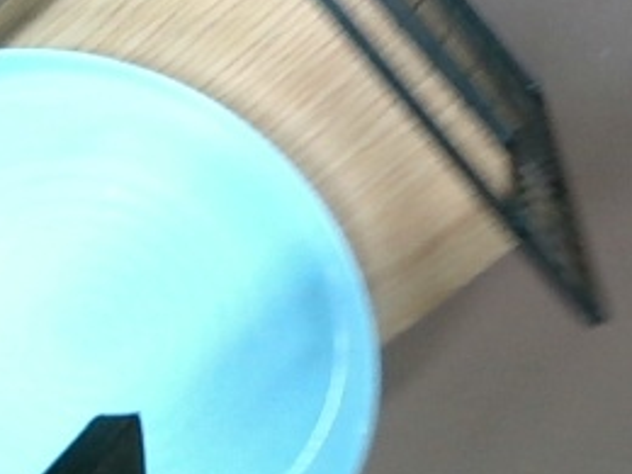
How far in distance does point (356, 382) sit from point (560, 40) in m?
0.21

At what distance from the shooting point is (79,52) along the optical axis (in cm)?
28.2

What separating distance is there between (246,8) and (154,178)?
0.06 meters

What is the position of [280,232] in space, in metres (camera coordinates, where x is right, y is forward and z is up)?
(-0.010, 0.284, 0.002)

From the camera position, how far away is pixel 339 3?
7.86 inches

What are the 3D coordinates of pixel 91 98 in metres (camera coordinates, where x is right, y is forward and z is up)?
(-0.063, 0.279, 0.040)

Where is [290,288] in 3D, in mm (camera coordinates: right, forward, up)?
(-7, 290, -15)

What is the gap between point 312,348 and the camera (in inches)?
11.63

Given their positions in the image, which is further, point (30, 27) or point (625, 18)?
point (625, 18)

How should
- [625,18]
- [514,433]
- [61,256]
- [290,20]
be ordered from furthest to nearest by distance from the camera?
[514,433] > [625,18] > [61,256] > [290,20]

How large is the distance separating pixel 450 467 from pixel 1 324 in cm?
26.6

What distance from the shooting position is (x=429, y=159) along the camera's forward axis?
0.28 metres

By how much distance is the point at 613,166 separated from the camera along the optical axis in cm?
43.1

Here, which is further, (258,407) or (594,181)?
(594,181)

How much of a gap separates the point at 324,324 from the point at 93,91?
3.73 inches

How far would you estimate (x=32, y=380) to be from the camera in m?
0.32

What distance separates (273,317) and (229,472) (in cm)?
5.4

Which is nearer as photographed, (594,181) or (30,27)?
(30,27)

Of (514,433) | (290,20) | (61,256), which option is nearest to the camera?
(290,20)

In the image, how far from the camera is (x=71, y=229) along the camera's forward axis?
296mm

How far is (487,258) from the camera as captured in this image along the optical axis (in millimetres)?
286

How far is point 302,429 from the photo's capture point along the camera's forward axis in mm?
304

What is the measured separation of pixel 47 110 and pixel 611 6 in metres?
0.25
